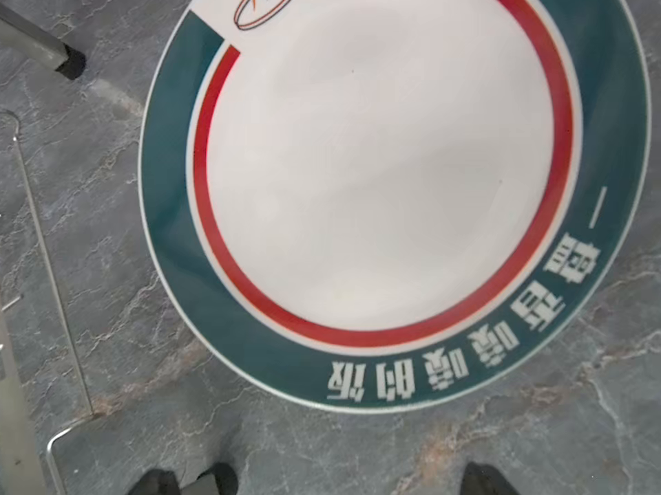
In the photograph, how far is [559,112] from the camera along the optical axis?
16.5 cm

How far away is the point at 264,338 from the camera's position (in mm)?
188

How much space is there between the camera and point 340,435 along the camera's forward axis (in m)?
0.19

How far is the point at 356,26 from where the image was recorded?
0.20m

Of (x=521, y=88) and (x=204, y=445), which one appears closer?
(x=521, y=88)

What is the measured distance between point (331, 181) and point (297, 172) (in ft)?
0.05

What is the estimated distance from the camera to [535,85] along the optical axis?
0.558 ft

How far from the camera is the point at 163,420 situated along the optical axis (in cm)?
21.7

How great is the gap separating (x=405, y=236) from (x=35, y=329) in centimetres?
20.6

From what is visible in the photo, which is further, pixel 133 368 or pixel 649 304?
pixel 133 368

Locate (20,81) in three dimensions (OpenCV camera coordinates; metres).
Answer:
(-0.191, -0.096, 0.274)

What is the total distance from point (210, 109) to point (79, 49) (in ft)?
0.37

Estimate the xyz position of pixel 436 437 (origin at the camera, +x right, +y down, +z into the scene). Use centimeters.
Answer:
(4.0, 6.7, 18.0)

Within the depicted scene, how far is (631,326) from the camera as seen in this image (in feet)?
0.54

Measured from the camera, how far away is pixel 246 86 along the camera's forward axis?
21.1cm

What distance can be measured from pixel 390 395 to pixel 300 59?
138 mm

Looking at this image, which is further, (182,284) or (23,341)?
(23,341)

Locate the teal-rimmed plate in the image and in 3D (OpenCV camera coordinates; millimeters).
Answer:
(386, 151), at (23, -37, 189)
